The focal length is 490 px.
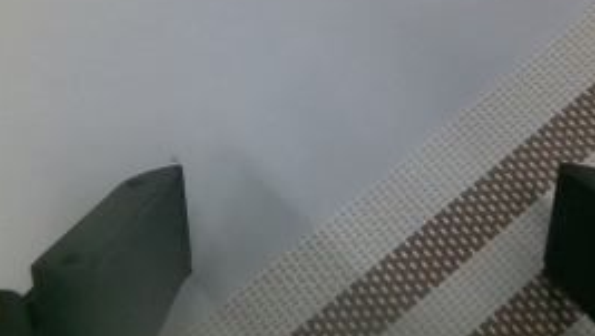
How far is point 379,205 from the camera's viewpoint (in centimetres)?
10.9

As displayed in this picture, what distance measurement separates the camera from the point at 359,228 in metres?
0.108

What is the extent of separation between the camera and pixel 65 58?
0.425ft

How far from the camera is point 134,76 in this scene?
0.126m

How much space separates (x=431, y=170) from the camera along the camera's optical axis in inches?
4.34

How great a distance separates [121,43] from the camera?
0.423ft

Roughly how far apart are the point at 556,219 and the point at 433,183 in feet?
0.101

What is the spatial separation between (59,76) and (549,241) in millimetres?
123

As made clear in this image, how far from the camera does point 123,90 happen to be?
12.5 cm

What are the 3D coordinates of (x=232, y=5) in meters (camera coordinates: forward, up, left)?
(0.128, 0.043, 0.017)

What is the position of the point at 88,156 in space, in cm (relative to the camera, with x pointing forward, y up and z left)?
(12.1, 0.3, 5.1)

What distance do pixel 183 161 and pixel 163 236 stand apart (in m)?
0.036

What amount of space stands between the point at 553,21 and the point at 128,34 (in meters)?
0.109

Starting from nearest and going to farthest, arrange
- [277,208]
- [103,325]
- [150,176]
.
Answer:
[103,325] < [150,176] < [277,208]

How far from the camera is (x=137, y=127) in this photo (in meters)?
0.122

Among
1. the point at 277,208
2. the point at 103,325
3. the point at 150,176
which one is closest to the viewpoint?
the point at 103,325

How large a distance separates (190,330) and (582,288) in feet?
0.255

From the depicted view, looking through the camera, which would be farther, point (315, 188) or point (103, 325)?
point (315, 188)

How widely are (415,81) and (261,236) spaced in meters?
0.052

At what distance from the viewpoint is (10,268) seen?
0.116 meters

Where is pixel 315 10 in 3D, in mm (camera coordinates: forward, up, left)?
(125, 41, -5)

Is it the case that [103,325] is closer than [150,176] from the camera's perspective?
Yes
